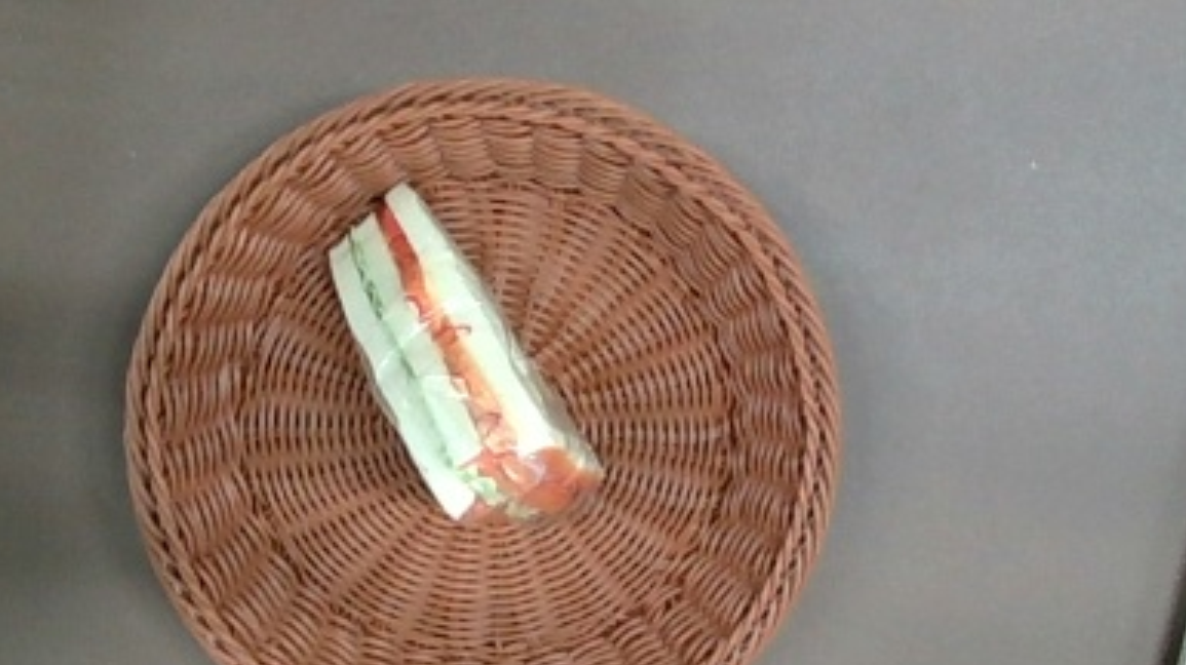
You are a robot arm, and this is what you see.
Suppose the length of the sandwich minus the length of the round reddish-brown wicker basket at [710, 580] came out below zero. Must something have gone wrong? no
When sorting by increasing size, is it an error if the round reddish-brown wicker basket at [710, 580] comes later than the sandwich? no
